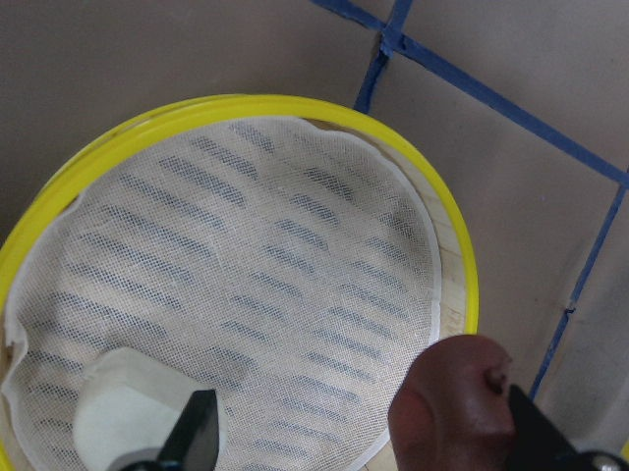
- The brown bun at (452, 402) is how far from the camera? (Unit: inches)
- ~5.6 inches
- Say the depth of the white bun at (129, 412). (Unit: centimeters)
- ~20.5 centimeters
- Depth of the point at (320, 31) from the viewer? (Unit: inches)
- ~9.1 inches
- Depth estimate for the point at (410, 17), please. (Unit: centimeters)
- ~24.8 centimeters
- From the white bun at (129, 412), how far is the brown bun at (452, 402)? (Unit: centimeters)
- ~14.5 centimeters
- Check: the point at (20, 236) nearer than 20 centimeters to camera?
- Yes
